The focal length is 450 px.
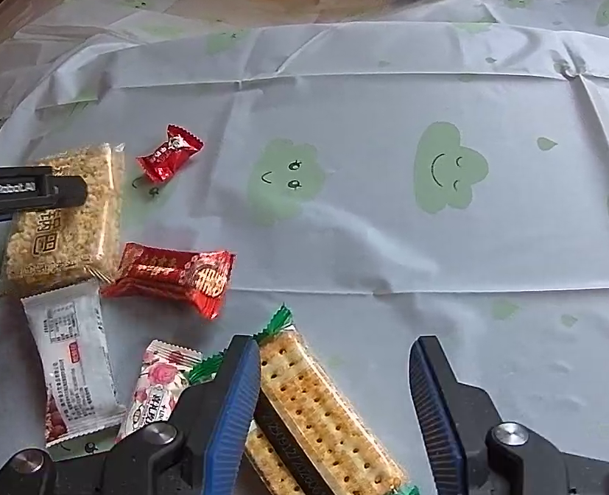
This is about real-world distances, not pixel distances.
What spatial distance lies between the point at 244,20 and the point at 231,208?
0.53 meters

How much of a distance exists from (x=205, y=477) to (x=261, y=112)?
0.27m

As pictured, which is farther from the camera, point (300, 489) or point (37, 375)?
point (37, 375)

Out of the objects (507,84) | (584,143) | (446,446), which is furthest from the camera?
(507,84)

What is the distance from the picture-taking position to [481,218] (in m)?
0.23

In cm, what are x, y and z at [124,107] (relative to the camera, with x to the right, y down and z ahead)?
(-14.5, -10.9, 32.8)

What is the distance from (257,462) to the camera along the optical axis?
171mm

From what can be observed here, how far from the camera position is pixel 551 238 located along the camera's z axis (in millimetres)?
216

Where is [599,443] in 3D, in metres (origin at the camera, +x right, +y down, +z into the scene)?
(0.130, 0.090, 0.157)

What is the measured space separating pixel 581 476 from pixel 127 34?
1.863 ft

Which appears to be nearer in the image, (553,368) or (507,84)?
(553,368)

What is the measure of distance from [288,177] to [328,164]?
0.03 metres

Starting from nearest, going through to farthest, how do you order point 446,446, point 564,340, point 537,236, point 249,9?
point 446,446 < point 564,340 < point 537,236 < point 249,9

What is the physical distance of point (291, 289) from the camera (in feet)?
0.75

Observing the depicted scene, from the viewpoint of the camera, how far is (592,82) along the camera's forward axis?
266mm

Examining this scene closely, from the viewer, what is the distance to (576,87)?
0.873ft

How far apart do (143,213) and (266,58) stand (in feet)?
0.52

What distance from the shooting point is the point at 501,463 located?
6.5 centimetres

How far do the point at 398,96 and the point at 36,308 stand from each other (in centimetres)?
26.5

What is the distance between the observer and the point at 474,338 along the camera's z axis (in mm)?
198

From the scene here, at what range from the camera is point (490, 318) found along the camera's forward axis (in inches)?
7.95

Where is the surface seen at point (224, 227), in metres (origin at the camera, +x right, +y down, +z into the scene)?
(-0.046, -0.011, 0.257)

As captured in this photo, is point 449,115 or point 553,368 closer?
point 553,368
